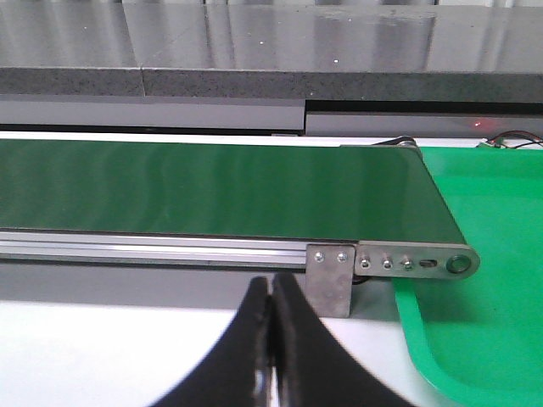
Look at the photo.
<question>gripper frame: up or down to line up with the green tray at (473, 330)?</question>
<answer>Down.</answer>
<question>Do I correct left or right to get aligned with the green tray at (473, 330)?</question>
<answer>Right.</answer>
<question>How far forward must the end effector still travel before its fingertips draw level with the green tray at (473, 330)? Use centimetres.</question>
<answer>15.5 centimetres.</answer>
